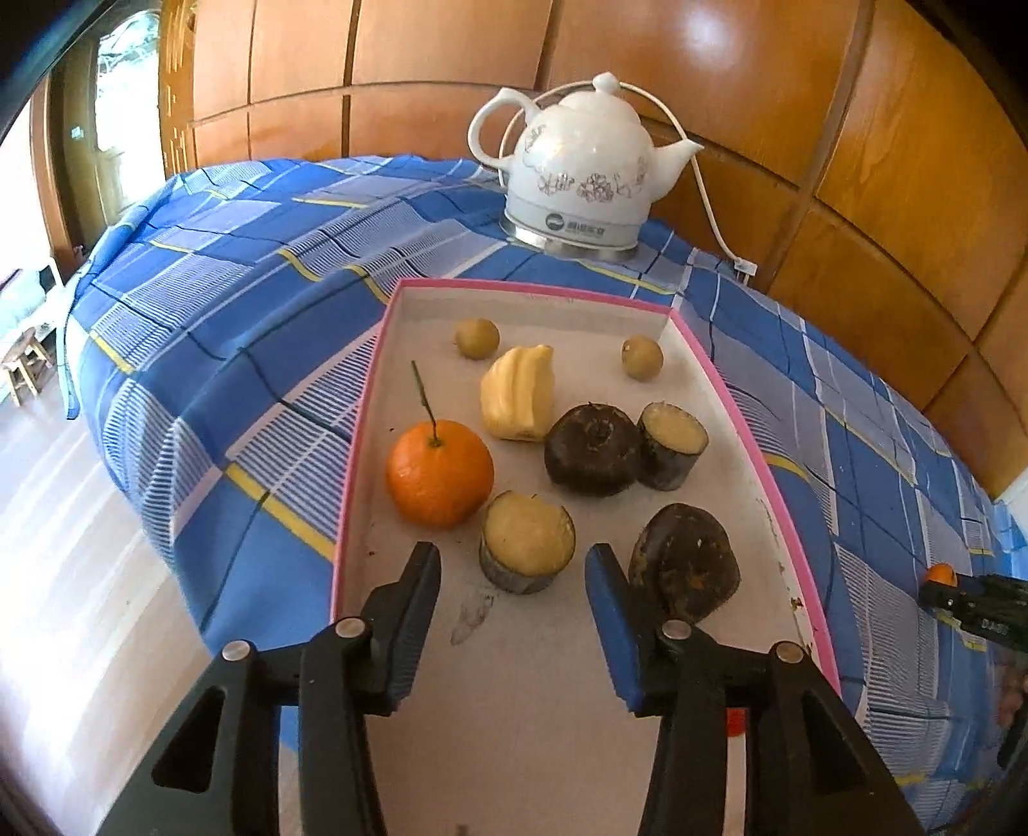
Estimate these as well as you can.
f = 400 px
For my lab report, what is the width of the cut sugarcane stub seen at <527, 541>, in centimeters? approx. 3.2 centimeters
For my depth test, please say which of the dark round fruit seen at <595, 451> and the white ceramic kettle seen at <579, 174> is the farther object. the white ceramic kettle
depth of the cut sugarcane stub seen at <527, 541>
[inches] approx. 5.1 inches
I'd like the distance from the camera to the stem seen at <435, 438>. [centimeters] approx. 13.7 centimeters
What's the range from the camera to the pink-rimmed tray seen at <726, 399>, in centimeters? approx. 19.6 centimeters
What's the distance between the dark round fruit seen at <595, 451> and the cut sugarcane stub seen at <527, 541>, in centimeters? approx. 5.3 centimeters
